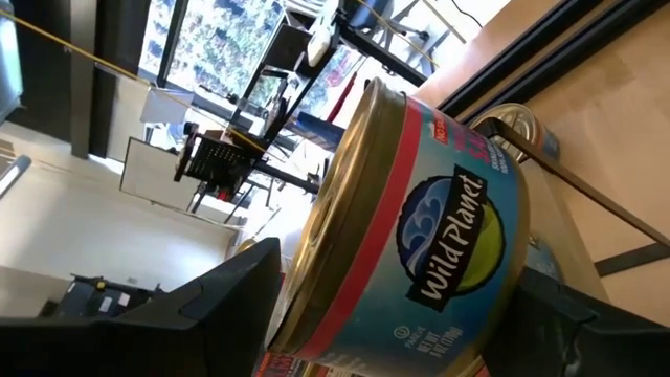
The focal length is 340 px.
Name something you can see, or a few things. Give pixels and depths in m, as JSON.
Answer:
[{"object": "can", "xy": [419, 246], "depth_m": 0.071}]

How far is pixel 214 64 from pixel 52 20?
1.314 metres

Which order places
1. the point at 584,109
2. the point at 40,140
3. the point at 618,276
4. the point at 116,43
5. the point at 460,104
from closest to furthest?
the point at 618,276 < the point at 584,109 < the point at 460,104 < the point at 116,43 < the point at 40,140

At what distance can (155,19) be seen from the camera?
288.9cm

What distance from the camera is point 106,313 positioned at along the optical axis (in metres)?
2.181

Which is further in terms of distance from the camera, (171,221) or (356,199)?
(171,221)

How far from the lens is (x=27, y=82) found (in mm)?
3093

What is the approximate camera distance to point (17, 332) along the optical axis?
0.110 ft

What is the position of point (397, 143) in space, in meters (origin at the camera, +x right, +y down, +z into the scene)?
(0.013, -0.010, 0.073)

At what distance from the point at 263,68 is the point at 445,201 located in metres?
2.345

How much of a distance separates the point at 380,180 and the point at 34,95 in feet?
14.235

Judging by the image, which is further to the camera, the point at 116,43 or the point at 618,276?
the point at 116,43

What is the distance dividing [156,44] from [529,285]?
11.991 ft

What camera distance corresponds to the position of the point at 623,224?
9.47 inches

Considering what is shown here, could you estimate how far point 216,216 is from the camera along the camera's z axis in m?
3.963

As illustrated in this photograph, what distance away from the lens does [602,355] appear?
0.180ft

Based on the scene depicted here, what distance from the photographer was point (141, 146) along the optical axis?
327.0 cm

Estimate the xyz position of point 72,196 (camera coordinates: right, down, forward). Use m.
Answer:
(-2.701, 0.047, 3.413)
